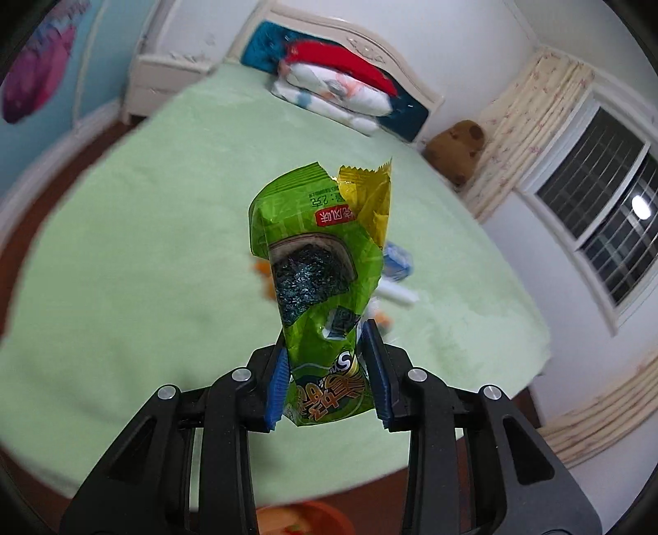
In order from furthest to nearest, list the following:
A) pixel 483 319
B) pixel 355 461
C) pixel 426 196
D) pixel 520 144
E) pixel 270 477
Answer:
pixel 520 144, pixel 426 196, pixel 483 319, pixel 355 461, pixel 270 477

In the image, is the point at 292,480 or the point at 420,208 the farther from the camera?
the point at 420,208

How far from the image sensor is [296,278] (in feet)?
0.30

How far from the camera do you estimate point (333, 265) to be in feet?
0.30

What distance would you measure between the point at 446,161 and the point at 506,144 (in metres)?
0.65

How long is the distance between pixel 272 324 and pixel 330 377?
17.8cm

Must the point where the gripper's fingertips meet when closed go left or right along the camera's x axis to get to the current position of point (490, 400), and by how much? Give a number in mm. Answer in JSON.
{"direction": "right", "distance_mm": 49}

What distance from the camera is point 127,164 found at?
0.28 m

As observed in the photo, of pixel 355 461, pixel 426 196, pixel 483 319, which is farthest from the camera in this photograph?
pixel 426 196

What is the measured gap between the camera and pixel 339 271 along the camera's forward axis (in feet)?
0.30

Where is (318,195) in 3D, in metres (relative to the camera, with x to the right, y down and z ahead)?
(-0.005, -0.027, 0.091)

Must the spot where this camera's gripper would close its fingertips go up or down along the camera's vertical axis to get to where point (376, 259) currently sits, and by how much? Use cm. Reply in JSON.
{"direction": "up", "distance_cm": 3.8}

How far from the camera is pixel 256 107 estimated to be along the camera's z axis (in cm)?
77.0

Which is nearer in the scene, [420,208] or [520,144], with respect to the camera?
[420,208]

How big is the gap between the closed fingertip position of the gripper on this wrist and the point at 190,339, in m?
0.15

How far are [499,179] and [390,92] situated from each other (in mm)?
1254

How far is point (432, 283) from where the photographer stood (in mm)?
518

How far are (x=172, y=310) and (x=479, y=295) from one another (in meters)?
0.72

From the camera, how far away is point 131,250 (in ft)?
0.71

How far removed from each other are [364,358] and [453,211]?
131.9 cm

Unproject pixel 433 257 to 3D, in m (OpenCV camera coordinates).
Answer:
(0.264, -0.030, 0.626)

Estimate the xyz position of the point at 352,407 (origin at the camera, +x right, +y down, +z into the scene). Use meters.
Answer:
(0.009, 0.062, 0.100)

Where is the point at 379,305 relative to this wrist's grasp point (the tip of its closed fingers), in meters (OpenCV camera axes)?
(0.071, 0.022, 0.245)

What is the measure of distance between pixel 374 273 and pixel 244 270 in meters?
0.23

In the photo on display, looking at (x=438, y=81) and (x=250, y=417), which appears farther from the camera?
(x=438, y=81)

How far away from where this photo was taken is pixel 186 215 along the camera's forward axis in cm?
29.2

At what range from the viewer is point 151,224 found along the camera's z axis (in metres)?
0.25
